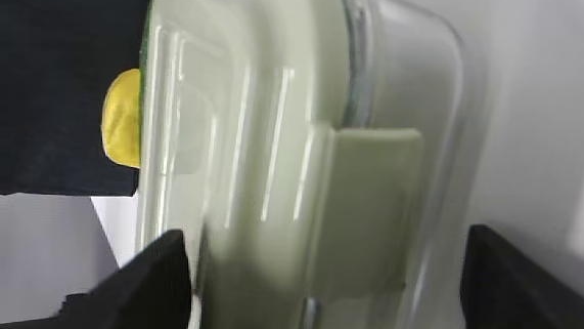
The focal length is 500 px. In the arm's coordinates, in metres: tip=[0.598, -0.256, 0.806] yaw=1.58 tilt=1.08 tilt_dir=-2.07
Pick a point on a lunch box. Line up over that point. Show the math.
Lunch box: pixel (257, 133)
Going straight down, the gripper lands at: (324, 261)
Offset right in the image: about 0.014 m, after correcting for the viewing angle (in raw pixels, the point is left of the landing spot)
Offset up in the image: about 0.029 m
Image right, in the arm's axes = (cos(yaw), sin(yaw)) = (cos(1.58), sin(1.58)) = (-0.009, 1.000)
Image up, in the arm's axes = (-sin(yaw), cos(yaw)) = (-1.000, -0.009)
Move = offset right * image right + offset up * image up = 0.014 * (-0.009, 1.000) + 0.029 * (-1.000, -0.009) = (-0.029, 0.014) m
Target = tip + move = (0.598, -0.256) + (-0.029, 0.014) = (0.569, -0.242) m
Distance to move = sqrt((-0.029)^2 + 0.014^2) = 0.032 m
Lined up before the move (within 0.02 m)? 0.032 >= 0.02, so no
